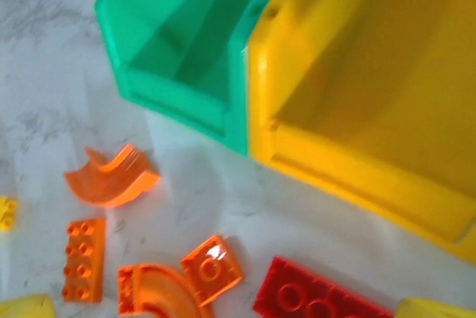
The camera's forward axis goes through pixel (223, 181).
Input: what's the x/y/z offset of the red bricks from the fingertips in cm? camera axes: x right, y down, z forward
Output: (4.6, 2.8, 7.5)
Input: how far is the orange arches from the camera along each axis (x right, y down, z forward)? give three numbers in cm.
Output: (-3.5, 8.4, 21.7)
